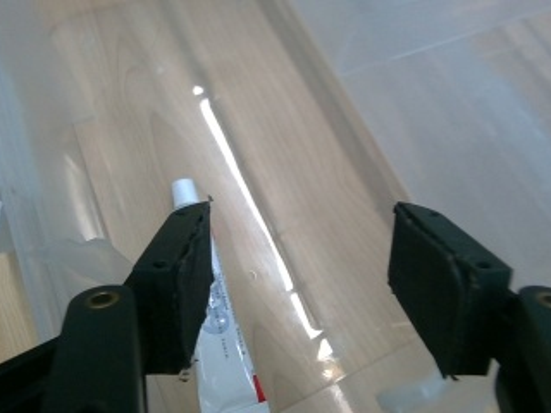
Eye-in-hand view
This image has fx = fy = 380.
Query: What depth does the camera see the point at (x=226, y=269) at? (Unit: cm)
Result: The camera is separated from the point at (x=226, y=269) by 22.1 centimeters.
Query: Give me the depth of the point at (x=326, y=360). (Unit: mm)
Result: Relative to the camera, the point at (x=326, y=360) sits at a depth of 209 millimeters.
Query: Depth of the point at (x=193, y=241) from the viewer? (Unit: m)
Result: Looking through the camera, the point at (x=193, y=241) is about 0.083 meters away.
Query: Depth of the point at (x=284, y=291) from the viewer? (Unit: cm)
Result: From the viewpoint of this photo, the point at (x=284, y=291) is 22.0 centimeters away.
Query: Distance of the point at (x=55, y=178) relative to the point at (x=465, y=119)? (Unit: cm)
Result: Between the point at (x=465, y=119) and the point at (x=55, y=178), the distance is 28.5 centimeters.
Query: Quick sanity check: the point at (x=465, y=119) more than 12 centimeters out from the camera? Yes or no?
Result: yes
